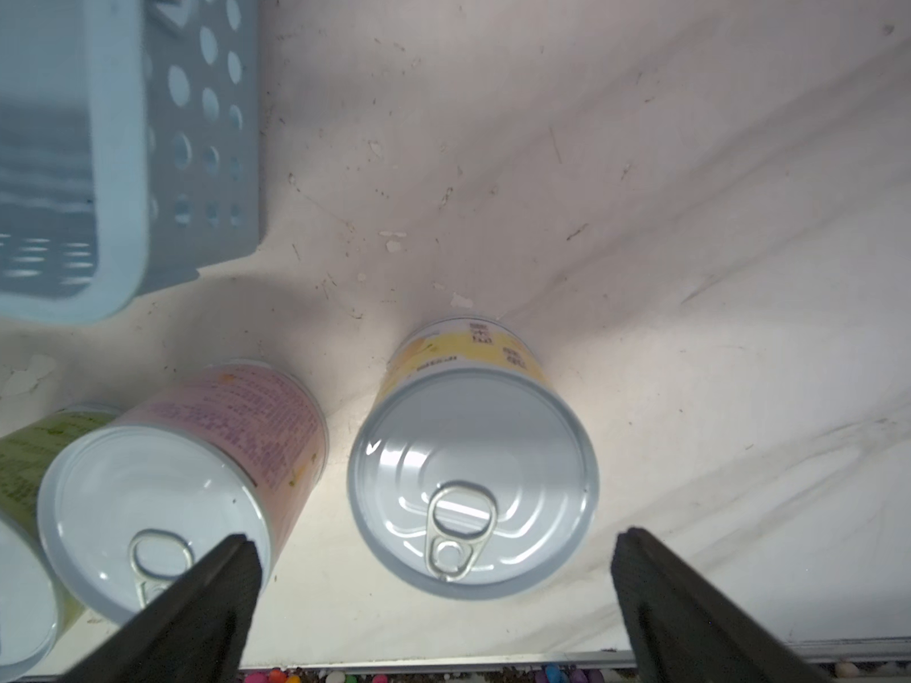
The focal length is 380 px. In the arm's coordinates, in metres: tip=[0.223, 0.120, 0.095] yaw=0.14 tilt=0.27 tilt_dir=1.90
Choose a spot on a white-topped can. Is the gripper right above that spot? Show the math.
White-topped can: at (471, 465)
Going straight down, the gripper lands at: (438, 493)
Gap right in the image: about 0.009 m
Gap up in the image: about 0.009 m
Image right, in the arm's axes = (cos(yaw), sin(yaw)) = (cos(0.14), sin(0.14)) = (0.990, 0.140)
Image up, in the arm's axes = (-sin(yaw), cos(yaw)) = (-0.140, 0.990)
Move = gap right * image right + gap up * image up = 0.009 * (0.990, 0.140) + 0.009 * (-0.140, 0.990) = (0.008, 0.010) m
Target = tip + move = (0.223, 0.120) + (0.008, 0.010) = (0.231, 0.130) m
Distance to move = sqrt(0.008^2 + 0.010^2) = 0.013 m
Lined up (within 0.02 m)? 0.013 < 0.02, so yes
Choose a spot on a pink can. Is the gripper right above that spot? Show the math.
Pink can: at (205, 465)
Going straight down, the gripper lands at: (438, 493)
Gap right in the image: about -0.071 m
Gap up in the image: about 0.008 m
Image right, in the arm's axes = (cos(yaw), sin(yaw)) = (cos(0.14), sin(0.14)) = (0.990, 0.140)
Image up, in the arm's axes = (-sin(yaw), cos(yaw)) = (-0.140, 0.990)
Move = gap right * image right + gap up * image up = -0.071 * (0.990, 0.140) + 0.008 * (-0.140, 0.990) = (-0.071, -0.002) m
Target = tip + move = (0.223, 0.120) + (-0.071, -0.002) = (0.152, 0.118) m
Distance to move = sqrt((-0.071)^2 + (-0.002)^2) = 0.071 m
Lined up (within 0.02 m)? 0.071 >= 0.02, so no
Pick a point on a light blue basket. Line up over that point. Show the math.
Light blue basket: at (76, 117)
Going straight down, the gripper lands at: (438, 493)
Gap right in the image: about -0.147 m
Gap up in the image: about 0.116 m
Image right, in the arm's axes = (cos(yaw), sin(yaw)) = (cos(0.14), sin(0.14)) = (0.990, 0.140)
Image up, in the arm's axes = (-sin(yaw), cos(yaw)) = (-0.140, 0.990)
Move = gap right * image right + gap up * image up = -0.147 * (0.990, 0.140) + 0.116 * (-0.140, 0.990) = (-0.162, 0.094) m
Target = tip + move = (0.223, 0.120) + (-0.162, 0.094) = (0.061, 0.214) m
Distance to move = sqrt((-0.162)^2 + 0.094^2) = 0.187 m
Lined up before moving (within 0.02 m)? 0.187 >= 0.02, so no
